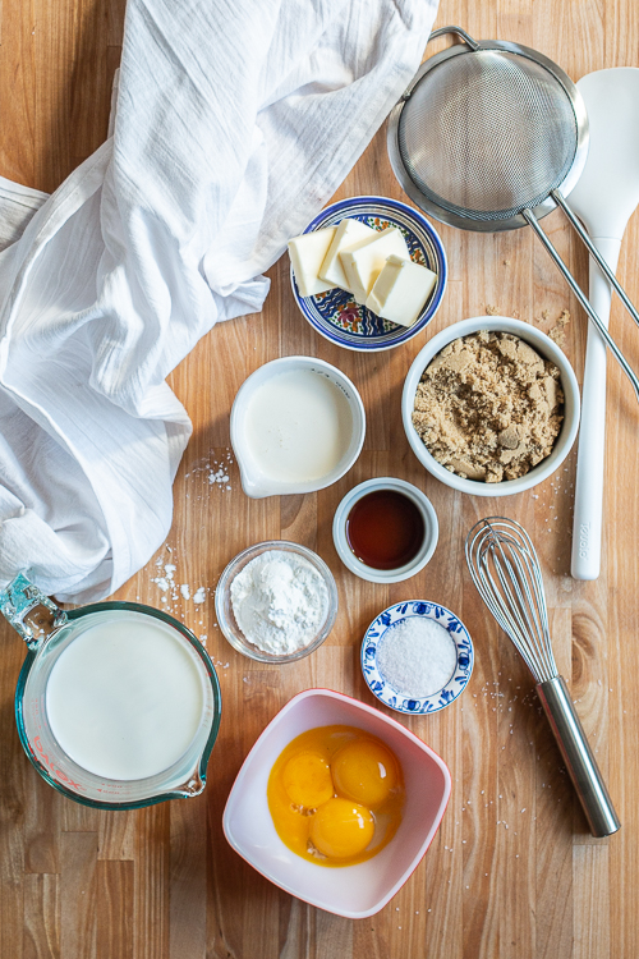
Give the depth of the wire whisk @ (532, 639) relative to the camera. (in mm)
565 mm.
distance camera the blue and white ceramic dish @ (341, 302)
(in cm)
55 cm.
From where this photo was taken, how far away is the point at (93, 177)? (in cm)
51 cm.
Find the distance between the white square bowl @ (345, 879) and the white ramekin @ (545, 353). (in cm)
31 cm.
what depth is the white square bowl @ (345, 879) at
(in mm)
531 mm.
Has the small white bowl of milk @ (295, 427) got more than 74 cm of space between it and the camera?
Nope.
